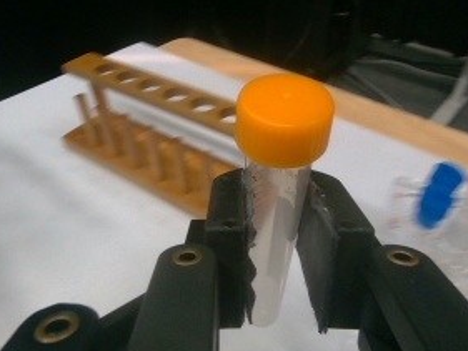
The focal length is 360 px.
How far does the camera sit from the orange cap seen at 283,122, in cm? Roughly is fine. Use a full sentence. In camera coordinates, the orange cap seen at 283,122 has a depth of 6cm.
